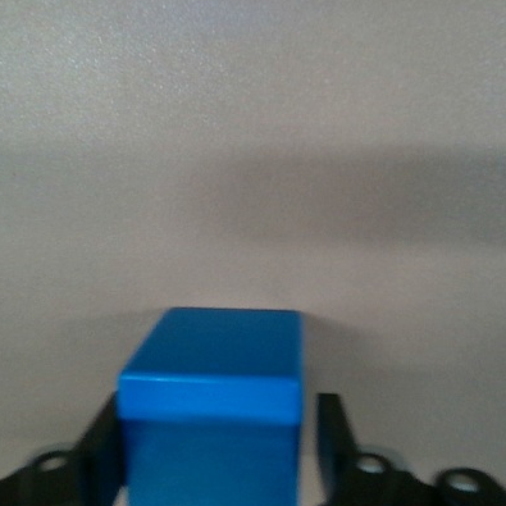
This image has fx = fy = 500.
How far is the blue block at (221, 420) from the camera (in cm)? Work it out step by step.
True span ≈ 4.8 cm
Edges: (118, 417), (301, 424)
Apparent span = √((301 − 118)² + (424 − 417)²) = 183 px
Distance = focal length × true span / apparent span = 500 × 4.8 / 183 = 13.1 cm
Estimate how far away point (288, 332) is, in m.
0.151
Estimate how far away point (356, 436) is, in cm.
17.6
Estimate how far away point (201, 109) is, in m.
0.153
